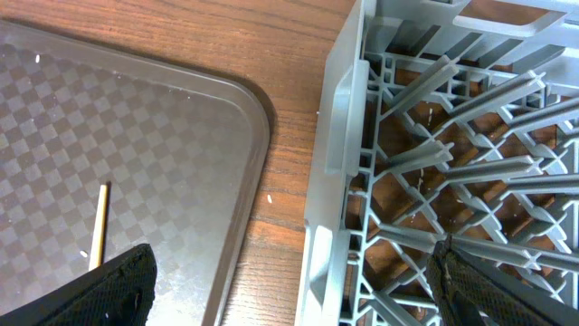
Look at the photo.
Does the stick appear on the right-hand side relative to the gripper? no
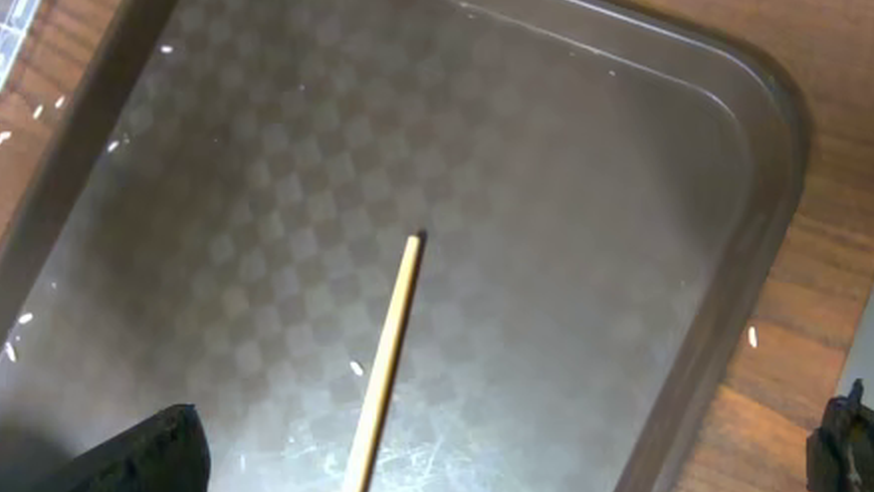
Does the black tray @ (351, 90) appear on the right-hand side relative to the gripper? no
